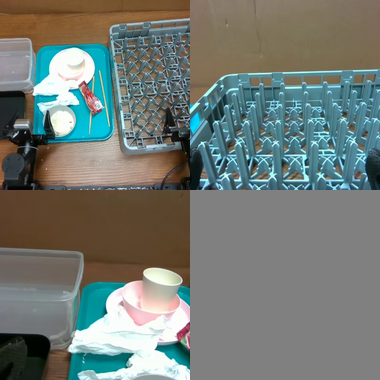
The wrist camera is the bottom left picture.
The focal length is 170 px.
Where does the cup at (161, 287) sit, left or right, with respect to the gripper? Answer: Right
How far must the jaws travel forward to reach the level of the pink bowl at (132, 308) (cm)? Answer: Approx. 20.1 cm
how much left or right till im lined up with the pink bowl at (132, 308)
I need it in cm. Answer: 4.4 cm to the right
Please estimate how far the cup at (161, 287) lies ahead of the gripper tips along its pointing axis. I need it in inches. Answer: Approx. 8.2 in
